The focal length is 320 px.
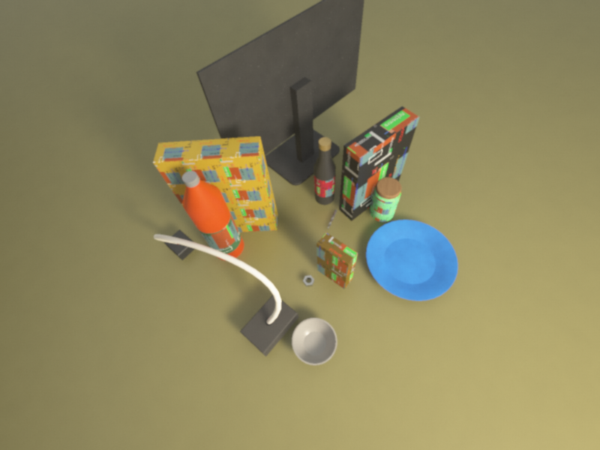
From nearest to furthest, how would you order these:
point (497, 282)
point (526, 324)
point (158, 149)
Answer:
point (158, 149) < point (526, 324) < point (497, 282)

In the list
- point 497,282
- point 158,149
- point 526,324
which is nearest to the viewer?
point 158,149

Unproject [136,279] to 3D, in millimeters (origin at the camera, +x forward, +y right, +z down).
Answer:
(873, -449, 150)

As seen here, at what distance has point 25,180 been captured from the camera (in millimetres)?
1091

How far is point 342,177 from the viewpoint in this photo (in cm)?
81.4

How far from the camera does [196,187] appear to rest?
65.2 centimetres

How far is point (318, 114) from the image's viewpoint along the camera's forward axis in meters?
0.98

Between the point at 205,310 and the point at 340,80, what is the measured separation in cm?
76.8

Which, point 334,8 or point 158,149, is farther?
point 334,8

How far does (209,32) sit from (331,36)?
963 mm

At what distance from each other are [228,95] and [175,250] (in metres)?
0.44

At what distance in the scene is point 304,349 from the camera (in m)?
0.75

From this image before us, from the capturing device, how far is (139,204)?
1006 mm

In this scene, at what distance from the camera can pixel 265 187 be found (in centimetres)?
75.2

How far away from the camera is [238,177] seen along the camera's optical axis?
2.353ft

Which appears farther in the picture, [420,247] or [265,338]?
[420,247]

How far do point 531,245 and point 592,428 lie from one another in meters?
0.41

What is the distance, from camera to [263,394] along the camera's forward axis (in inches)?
27.90

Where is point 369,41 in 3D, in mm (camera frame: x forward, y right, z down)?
(1388, 304, -803)

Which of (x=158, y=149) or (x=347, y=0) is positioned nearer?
(x=158, y=149)

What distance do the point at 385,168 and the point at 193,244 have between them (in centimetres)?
51.2

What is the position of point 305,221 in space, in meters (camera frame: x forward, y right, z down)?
(0.935, 0.017, -0.010)

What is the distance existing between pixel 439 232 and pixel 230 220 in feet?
1.83
